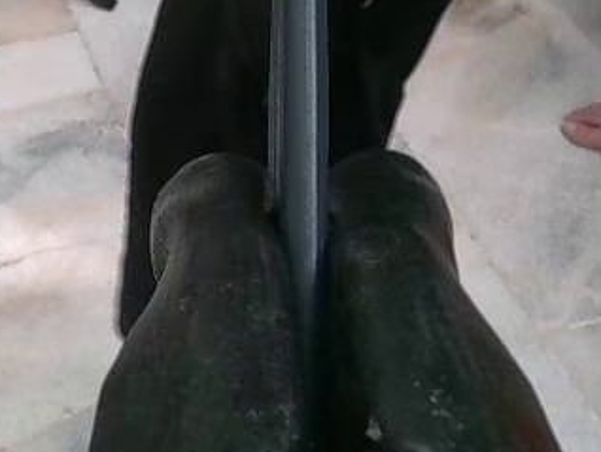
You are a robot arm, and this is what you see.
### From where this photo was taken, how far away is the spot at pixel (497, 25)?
1062 mm

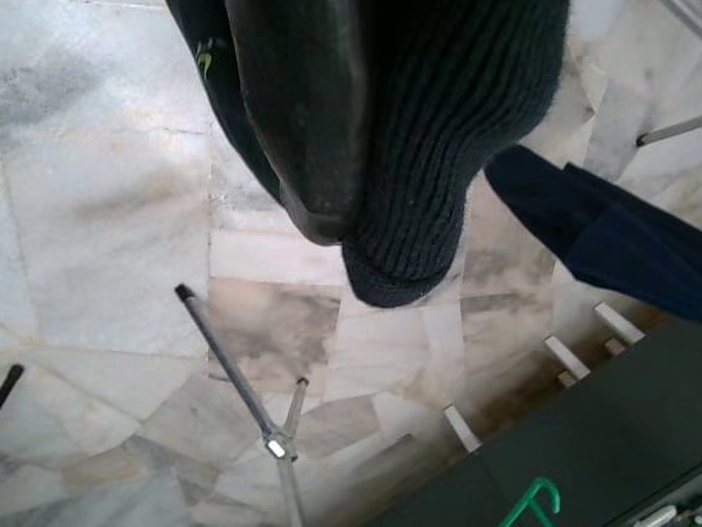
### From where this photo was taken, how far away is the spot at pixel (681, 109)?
1242 mm

